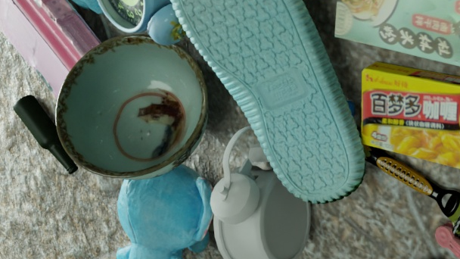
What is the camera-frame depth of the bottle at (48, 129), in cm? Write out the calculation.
Opposite edges: (20, 98), (75, 172)
Real size across the line of sight ≈ 12.5 cm
Size in the image = √((75 - 20)² + (172 - 98)²) = 92 px
Focal length ≈ 690 px
Depth = focal length · real size / size in the image = 690 · 12.5 / 92 = 93.8 cm
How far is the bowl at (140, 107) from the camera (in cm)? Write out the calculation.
Opposite edges: (55, 107), (207, 107)
Real size across the line of sight ≈ 16.5 cm
Size in the image = 207 - 55 = 152 px
Depth = focal length · real size / size in the image = 690 · 16.5 / 152 = 74.9 cm
